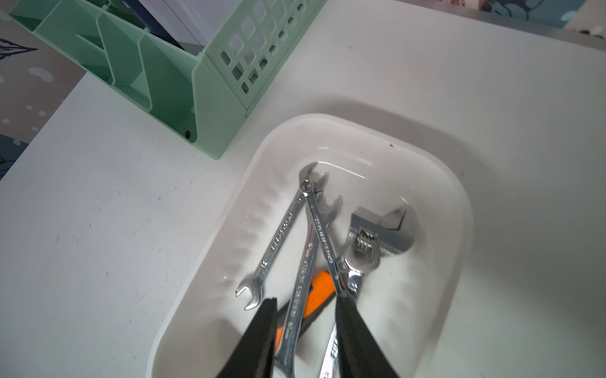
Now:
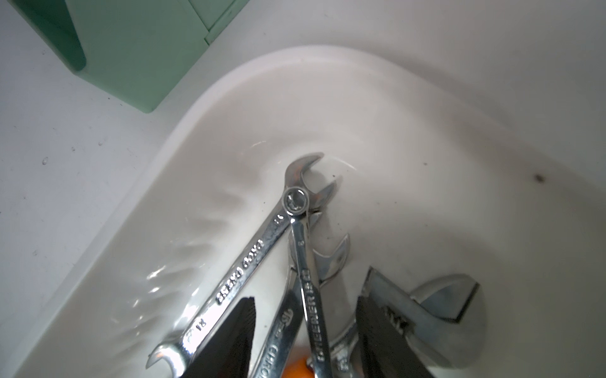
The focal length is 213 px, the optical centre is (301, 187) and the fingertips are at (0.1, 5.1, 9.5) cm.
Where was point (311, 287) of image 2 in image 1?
[321, 227]
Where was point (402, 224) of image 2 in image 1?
[364, 189]
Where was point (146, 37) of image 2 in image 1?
[220, 121]
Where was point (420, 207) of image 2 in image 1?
[372, 179]
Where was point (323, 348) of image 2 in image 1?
[331, 256]
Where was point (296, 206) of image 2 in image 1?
[307, 190]
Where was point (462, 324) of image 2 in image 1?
[401, 230]
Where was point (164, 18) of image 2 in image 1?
[228, 110]
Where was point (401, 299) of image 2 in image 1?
[367, 224]
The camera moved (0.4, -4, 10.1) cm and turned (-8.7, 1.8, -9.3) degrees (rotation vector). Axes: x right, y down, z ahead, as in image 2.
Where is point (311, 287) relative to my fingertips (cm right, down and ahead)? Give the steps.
Same point in image 1: (321, 227)
Lens distortion: small
Without the rotation = (321, 227) rotated by (8.7, -1.8, 9.3) degrees = (310, 196)
Parallax in y = 196 - 287 = -91 px
Pixels from centre = 196 - 187 = 9 px
Depth = (focal length * move down - pixels from centre * move ahead) / parallax = (213 * (-4) - 9 * 10.1) / (-91) = (-852 - 90.9) / (-91) = -942.9 / (-91) = 10.4 cm
Right of the camera: about 0.5 cm
Down from the camera: about 4.5 cm
From the fingertips = (right, down, depth) - fingertips = (0.5, 4.5, 10.4) - (0.1, 5.1, 9.5) = (0.4, -0.6, 0.9) cm
If I closed now, would that point be between the fingertips? maybe
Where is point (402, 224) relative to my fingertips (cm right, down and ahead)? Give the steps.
Same point in image 1: (364, 189)
Lens distortion: small
Without the rotation = (364, 189) rotated by (8.7, -1.8, 9.3) degrees = (359, 166)
Parallax in y = 166 - 224 = -58 px
Pixels from centre = 166 - 187 = -21 px
Depth = (focal length * move down - pixels from centre * move ahead) / parallax = (213 * (-4) - (-21) * 10.1) / (-58) = (-852 - (-212.1)) / (-58) = -639.9 / (-58) = 11.0 cm
Right of the camera: about 5.2 cm
Down from the camera: about 1.7 cm
From the fingertips = (right, down, depth) - fingertips = (5.2, 1.7, 11.0) - (0.1, 5.1, 9.5) = (5.1, -3.4, 1.5) cm
If I closed now, would that point be between the fingertips? no
